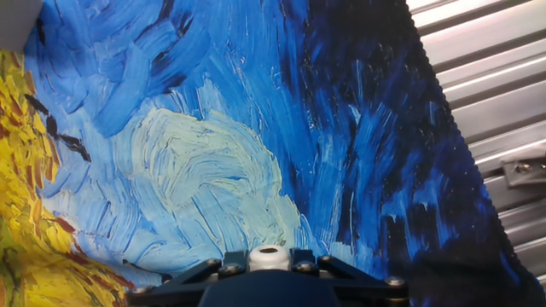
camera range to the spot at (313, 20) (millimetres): 381
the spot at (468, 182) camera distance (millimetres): 391
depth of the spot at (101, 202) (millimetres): 399
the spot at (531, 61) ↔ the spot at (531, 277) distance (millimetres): 218
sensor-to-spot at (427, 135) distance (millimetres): 388
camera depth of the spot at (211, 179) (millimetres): 396
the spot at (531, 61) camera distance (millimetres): 383
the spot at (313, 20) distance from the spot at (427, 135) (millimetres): 162
